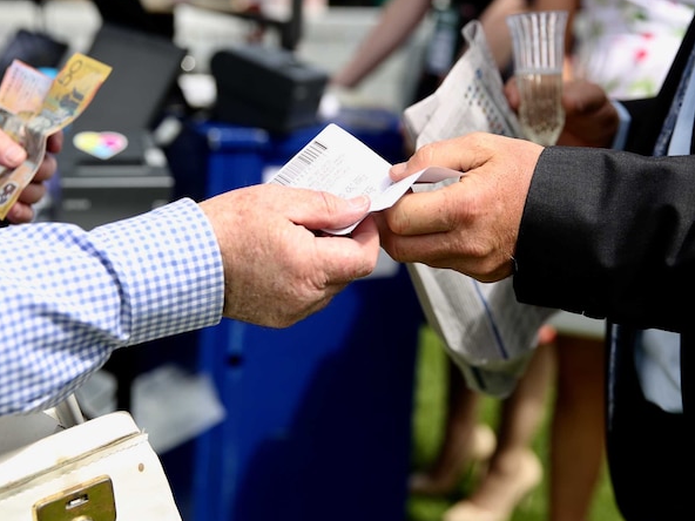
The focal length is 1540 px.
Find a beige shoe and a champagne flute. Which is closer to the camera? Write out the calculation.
Beige shoe: pixel (505, 505), depth ≈ 217.9 cm
Champagne flute: pixel (539, 73), depth ≈ 132.7 cm
Compare the depths: 132.7 < 217.9
Closer: champagne flute
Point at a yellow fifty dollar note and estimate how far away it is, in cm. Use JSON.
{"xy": [45, 126], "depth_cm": 131.5}
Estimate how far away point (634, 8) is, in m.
1.79
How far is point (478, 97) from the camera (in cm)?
129.4
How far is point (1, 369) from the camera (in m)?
1.02
